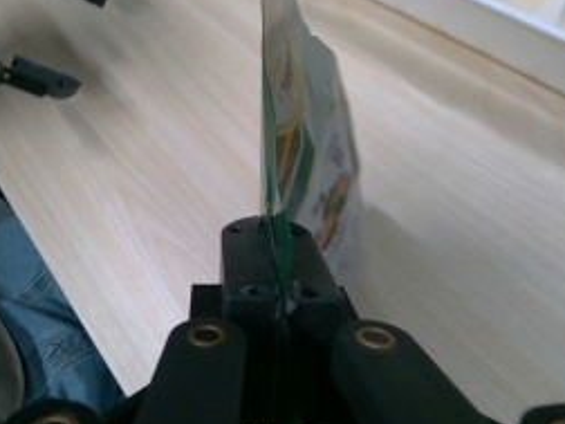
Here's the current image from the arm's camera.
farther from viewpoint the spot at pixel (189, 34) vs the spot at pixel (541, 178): The spot at pixel (189, 34)
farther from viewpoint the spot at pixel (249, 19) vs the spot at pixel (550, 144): The spot at pixel (249, 19)
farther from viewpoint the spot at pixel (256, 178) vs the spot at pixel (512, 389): The spot at pixel (256, 178)
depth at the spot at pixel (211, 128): 29.7 cm
